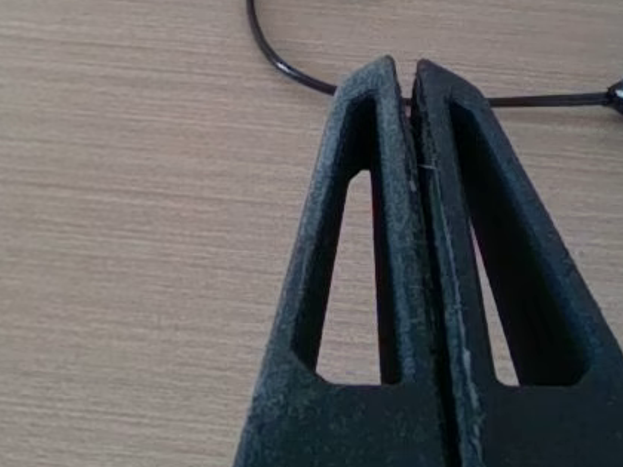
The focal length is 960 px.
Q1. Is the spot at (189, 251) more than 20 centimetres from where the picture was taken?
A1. Yes.

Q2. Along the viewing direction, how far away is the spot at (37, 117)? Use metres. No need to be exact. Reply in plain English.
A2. The camera sees the spot at (37, 117) at a depth of 0.35 metres.

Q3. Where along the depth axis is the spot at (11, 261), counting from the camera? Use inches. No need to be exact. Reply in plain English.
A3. The spot at (11, 261) appears at a camera distance of 13 inches.

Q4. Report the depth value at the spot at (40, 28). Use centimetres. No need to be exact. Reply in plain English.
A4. The z-distance from the camera to the spot at (40, 28) is 38 centimetres.

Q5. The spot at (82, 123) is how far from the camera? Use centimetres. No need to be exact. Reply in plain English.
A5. The spot at (82, 123) lies at roughly 35 centimetres from the camera.

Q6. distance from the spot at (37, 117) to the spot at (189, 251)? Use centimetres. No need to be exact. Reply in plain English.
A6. The distance of the spot at (37, 117) from the spot at (189, 251) is about 8 centimetres.

